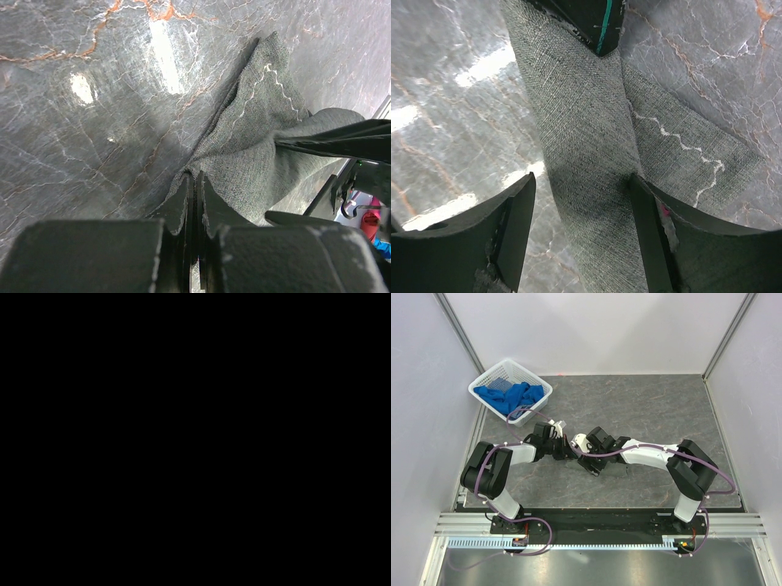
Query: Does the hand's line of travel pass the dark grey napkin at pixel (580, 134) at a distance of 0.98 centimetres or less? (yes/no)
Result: No
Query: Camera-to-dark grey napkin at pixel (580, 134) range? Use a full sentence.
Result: Measured from the camera, the dark grey napkin at pixel (580, 134) is 14 centimetres away.
